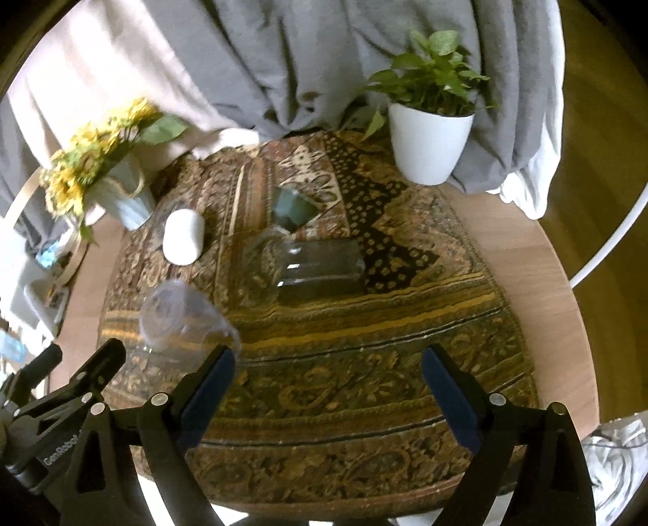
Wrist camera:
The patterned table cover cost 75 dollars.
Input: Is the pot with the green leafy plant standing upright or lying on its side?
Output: The pot with the green leafy plant is standing upright.
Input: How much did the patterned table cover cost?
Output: The patterned table cover cost 75 dollars.
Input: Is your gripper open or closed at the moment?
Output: My gripper is open, with its fingers spread wide apart.
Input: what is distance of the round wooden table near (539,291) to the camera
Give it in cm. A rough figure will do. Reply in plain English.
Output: The round wooden table near (539,291) sits about 28 cm away.
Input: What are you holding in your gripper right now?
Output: I'm not holding anything in my gripper.
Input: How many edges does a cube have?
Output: Twelve edges
